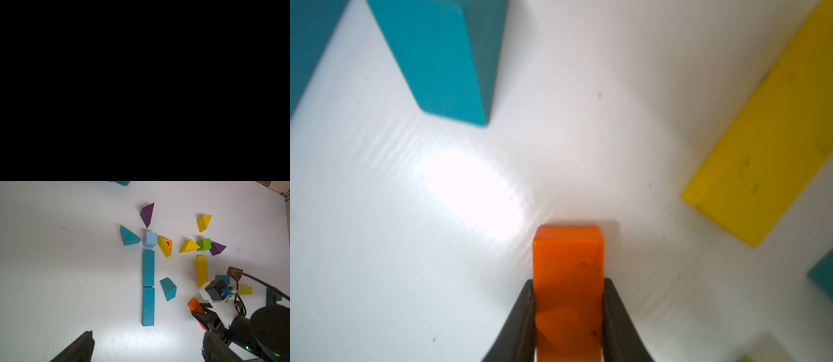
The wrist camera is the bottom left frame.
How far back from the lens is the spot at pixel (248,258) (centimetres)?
43.1 cm.

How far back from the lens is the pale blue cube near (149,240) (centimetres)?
28.8 cm.

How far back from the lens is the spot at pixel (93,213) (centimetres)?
28.5 cm.

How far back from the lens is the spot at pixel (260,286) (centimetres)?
43.3 cm.

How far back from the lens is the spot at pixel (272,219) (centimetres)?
51.3 cm.

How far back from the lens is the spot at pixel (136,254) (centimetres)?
30.3 cm.

